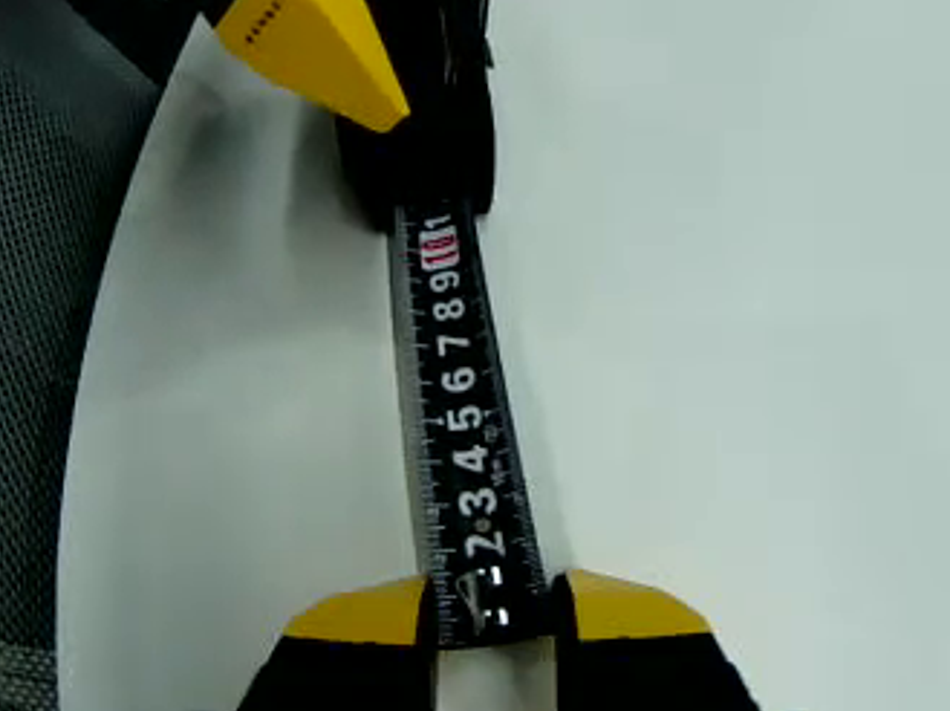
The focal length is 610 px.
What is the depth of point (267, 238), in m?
0.191
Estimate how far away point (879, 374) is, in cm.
14.5
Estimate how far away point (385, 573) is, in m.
0.130
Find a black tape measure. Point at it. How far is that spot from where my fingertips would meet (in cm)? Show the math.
Where the fingertips would meet: pixel (520, 567), depth ≈ 12.5 cm
Black tape measure: pixel (475, 521), depth ≈ 11.7 cm
Ahead = object depth - fingertip depth = 11.7 - 12.5 = -0.8 cm
Right of the fingertips ≈ -0.9 cm
Down from the fingertips ≈ -1.5 cm
Distance = √(ahead² + right² + down²) = √((-0.8)² + (-0.9)² + (-1.5)²) = 1.9 cm
